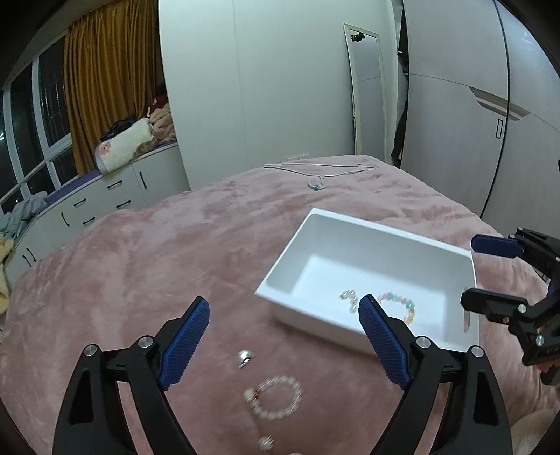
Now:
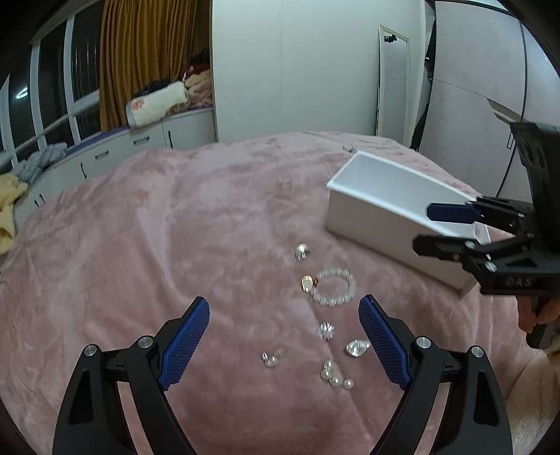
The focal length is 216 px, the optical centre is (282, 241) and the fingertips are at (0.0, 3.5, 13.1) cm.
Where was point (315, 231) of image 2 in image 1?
[261, 327]
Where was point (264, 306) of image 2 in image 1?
[204, 423]
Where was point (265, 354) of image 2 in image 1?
out of view
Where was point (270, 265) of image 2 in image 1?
[210, 377]
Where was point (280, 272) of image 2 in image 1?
[220, 385]
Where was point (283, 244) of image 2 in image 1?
[225, 347]
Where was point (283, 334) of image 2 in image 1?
[222, 448]
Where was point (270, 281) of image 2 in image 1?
[209, 396]
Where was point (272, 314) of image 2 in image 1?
[212, 429]
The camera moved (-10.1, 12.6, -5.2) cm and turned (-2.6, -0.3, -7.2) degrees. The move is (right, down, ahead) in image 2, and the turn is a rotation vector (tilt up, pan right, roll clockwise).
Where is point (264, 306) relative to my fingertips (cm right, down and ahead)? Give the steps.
Match in image 1: (204, 423)
Lens distortion: too large to triangulate
Estimated depth ~ 24.6 cm
Right of the camera ~ -2.1 cm
Down from the camera ~ 7.7 cm
Offset = (right, down, depth) - fingertips = (-2.1, 7.7, 24.6) - (0.0, 3.5, 13.1) = (-2.1, 4.2, 11.5) cm
Between the fingers? no
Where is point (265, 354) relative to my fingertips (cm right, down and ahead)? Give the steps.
Match in image 1: out of view, so can't triangulate
Estimated depth ~ 20.1 cm
Right of the camera ~ -1.8 cm
Down from the camera ~ 11.7 cm
Offset = (right, down, depth) - fingertips = (-1.8, 11.7, 20.1) - (0.0, 3.5, 13.1) = (-1.8, 8.2, 7.0) cm
Between the fingers? no
